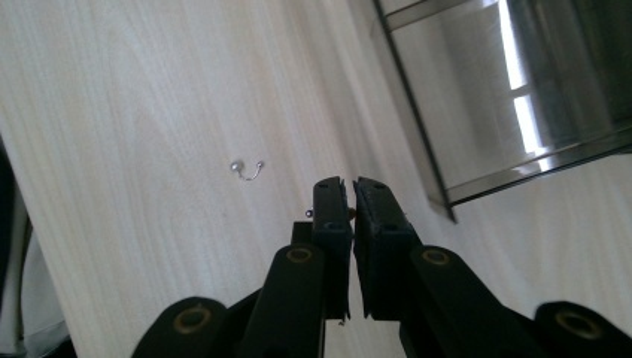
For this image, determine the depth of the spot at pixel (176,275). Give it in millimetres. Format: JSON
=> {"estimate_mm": 166}
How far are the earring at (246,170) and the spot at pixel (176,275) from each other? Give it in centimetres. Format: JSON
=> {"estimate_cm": 6.5}
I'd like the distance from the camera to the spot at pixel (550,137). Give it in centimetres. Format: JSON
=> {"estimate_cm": 16.8}
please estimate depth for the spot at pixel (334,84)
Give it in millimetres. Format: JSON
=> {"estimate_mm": 165}
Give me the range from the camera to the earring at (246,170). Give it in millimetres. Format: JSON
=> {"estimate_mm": 165}
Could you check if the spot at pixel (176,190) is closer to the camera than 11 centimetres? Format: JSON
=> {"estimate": false}
